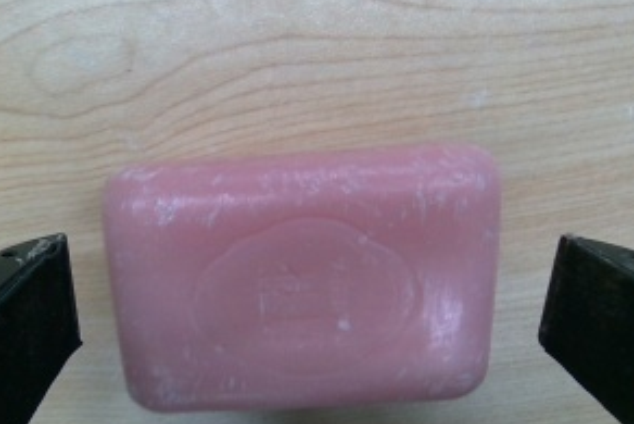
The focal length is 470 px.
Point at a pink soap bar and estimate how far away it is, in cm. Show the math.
Pixel: (305, 264)
Edges: (113, 293), (496, 268)
Span in the image = sqrt((496 - 113)**2 + (293 - 268)**2) = 384 px
Real span ~ 7.4 cm
Distance = focal length * real span / span in the image = 470 * 7.4 / 384 = 9.1 cm
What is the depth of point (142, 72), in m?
0.108
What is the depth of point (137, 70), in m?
0.108
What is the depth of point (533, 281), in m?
0.117
